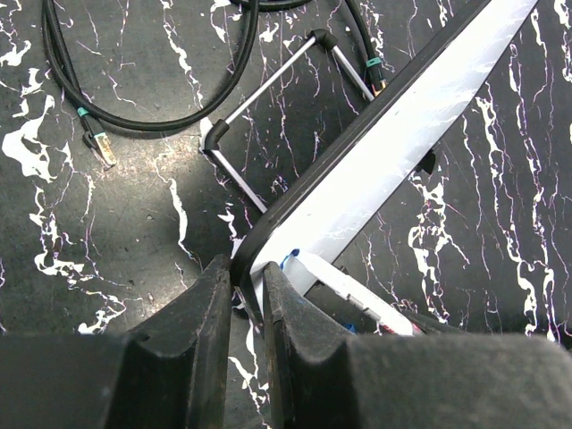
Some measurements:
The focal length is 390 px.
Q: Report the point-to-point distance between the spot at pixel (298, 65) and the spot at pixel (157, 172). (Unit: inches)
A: The estimated distance from the spot at pixel (157, 172) to the spot at pixel (298, 65) is 6.1 inches.
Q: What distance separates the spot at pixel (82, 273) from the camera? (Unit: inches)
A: The spot at pixel (82, 273) has a depth from the camera of 10.2 inches.
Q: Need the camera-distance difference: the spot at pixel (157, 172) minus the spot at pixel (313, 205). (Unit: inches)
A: The camera's distance to the spot at pixel (157, 172) is greater than its distance to the spot at pixel (313, 205) by 5.6 inches.
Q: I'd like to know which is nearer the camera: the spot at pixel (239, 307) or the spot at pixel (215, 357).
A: Comparing the spot at pixel (239, 307) with the spot at pixel (215, 357), the nearer to the camera is the spot at pixel (215, 357).
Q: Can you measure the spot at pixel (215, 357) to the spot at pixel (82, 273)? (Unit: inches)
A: As the crow flies, the spot at pixel (215, 357) to the spot at pixel (82, 273) is 8.7 inches.
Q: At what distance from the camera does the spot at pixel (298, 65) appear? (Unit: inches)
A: The estimated depth of the spot at pixel (298, 65) from the camera is 13.2 inches.
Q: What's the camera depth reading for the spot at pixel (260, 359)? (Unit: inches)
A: The spot at pixel (260, 359) is at a depth of 12.7 inches.
